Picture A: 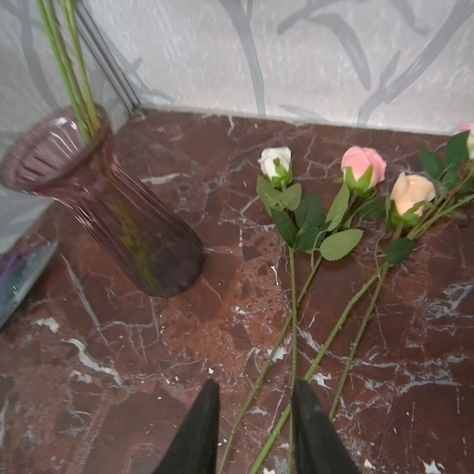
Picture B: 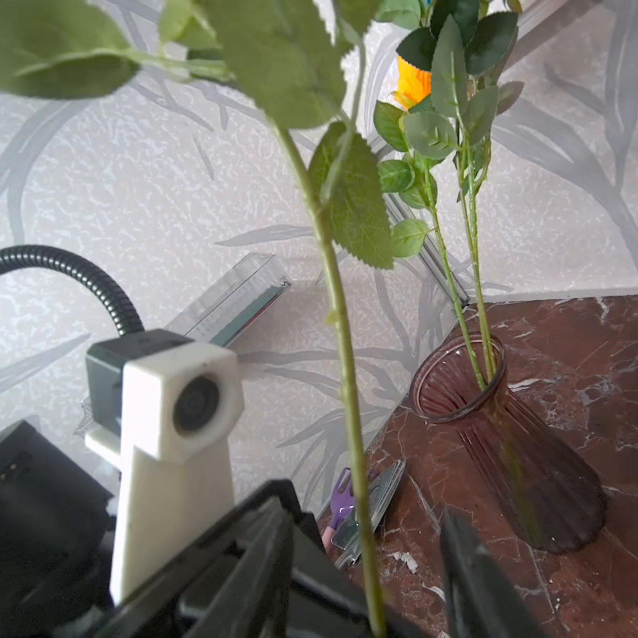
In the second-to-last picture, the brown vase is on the left.
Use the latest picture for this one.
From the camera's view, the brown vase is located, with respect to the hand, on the right.
